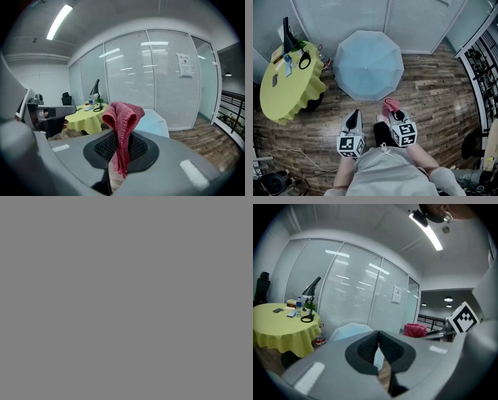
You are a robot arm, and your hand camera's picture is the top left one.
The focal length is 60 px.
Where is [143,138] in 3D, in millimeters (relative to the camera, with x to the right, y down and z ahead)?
(28, 53, 64)

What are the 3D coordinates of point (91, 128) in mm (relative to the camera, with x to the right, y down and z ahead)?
(-422, 422, 689)

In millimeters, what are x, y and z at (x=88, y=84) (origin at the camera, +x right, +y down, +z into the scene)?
(-1107, -445, 1742)

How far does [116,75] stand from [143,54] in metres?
0.798

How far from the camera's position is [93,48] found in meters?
1.440

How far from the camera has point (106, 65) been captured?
1.392 metres

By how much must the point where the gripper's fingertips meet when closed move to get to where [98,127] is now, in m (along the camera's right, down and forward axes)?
(-0.338, 0.376, 0.660)

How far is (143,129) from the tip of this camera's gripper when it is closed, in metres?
0.810

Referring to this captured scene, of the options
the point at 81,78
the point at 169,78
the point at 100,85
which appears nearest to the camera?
the point at 169,78

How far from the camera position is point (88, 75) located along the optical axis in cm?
167.6

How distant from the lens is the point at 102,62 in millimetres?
1418

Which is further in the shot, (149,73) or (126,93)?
(126,93)

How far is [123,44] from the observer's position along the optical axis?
1138 millimetres

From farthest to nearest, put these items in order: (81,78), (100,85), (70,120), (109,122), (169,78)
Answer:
(81,78) → (100,85) → (169,78) → (70,120) → (109,122)

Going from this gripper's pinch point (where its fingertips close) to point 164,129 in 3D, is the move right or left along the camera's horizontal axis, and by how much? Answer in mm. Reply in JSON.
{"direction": "right", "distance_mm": 637}

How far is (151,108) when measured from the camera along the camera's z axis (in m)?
1.230

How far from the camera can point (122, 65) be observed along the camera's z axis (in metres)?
1.261

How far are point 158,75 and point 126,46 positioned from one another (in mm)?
1034

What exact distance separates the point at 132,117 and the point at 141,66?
52.42 inches

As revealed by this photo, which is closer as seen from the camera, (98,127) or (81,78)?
(98,127)

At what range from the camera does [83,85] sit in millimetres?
1846

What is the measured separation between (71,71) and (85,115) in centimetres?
272.7

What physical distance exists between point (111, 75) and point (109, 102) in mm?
696

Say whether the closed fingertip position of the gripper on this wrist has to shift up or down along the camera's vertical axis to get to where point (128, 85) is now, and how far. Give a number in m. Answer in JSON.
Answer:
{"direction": "up", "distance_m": 0.355}

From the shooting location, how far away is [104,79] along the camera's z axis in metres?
1.495

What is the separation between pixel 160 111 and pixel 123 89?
3.277 ft

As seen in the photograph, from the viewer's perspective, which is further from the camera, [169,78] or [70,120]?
[169,78]
